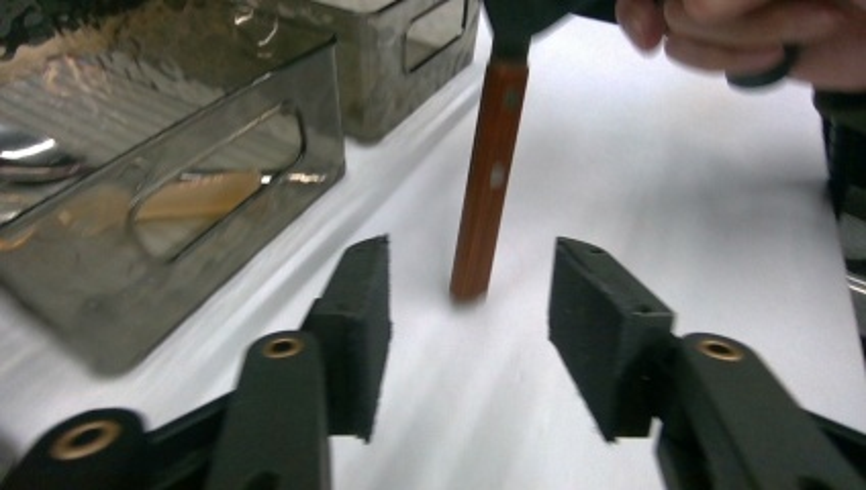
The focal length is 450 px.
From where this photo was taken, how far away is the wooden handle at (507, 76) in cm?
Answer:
13
